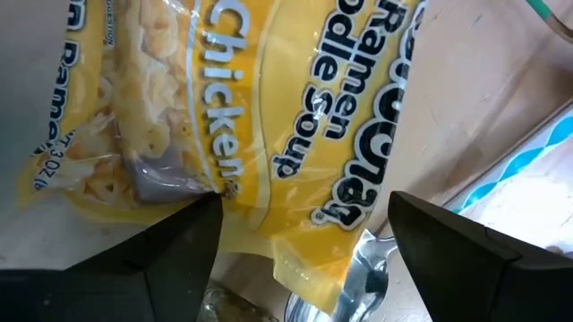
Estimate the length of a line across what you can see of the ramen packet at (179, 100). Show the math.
True size: about 9.8 cm
Endpoints: (60, 67), (388, 159)
Size in pixels = sqrt((388 - 60)^2 + (159 - 67)^2) = 341 px
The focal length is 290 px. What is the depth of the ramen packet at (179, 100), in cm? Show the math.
Depth = focal length * true size / size in pixels = 290 * 9.8 / 341 = 8.3 cm
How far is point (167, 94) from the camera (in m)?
0.082
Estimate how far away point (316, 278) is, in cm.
9.7
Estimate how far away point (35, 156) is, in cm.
9.4
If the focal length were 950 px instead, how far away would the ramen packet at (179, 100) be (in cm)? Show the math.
Depth = focal length * true size / size in pixels = 950 * 9.8 / 341 = 27.3 cm
